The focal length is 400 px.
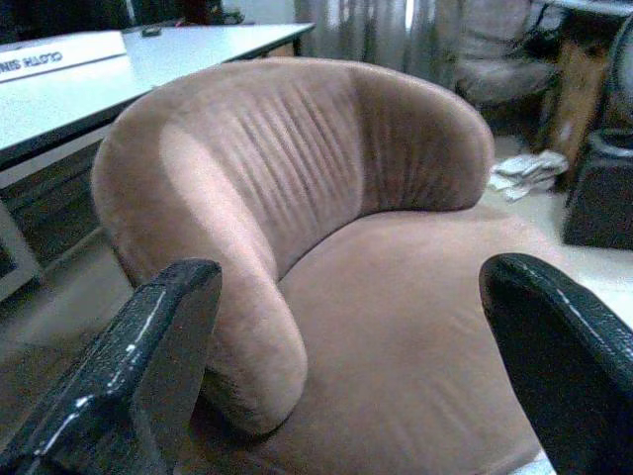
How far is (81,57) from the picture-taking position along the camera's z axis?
990 mm

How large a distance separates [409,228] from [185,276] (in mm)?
838

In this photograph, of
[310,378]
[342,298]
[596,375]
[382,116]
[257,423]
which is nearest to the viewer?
[596,375]

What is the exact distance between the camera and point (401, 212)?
0.971 metres

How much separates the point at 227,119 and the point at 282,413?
0.479m

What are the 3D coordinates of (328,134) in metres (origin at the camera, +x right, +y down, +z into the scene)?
(0.023, -0.221, 0.860)

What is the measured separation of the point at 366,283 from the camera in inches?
28.95

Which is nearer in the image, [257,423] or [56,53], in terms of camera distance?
[257,423]

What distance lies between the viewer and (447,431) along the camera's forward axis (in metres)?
0.514

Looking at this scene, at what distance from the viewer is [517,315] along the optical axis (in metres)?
0.086

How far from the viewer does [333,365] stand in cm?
60.0

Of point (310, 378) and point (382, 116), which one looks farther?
point (382, 116)

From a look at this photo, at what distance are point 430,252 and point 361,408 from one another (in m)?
0.351

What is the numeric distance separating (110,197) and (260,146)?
1.023ft

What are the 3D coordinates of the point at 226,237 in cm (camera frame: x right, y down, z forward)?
(-11.1, -0.1, 49.2)

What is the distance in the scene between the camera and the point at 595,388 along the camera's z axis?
2.48 inches

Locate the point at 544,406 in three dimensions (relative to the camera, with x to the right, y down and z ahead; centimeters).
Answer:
(4.3, 3.2, 7.8)

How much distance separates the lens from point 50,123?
594mm

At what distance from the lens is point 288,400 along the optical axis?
0.508 metres

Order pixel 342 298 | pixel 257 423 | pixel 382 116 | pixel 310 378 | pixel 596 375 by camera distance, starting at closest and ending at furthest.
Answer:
pixel 596 375
pixel 257 423
pixel 310 378
pixel 342 298
pixel 382 116

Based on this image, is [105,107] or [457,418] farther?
[105,107]

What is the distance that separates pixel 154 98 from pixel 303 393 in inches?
20.28
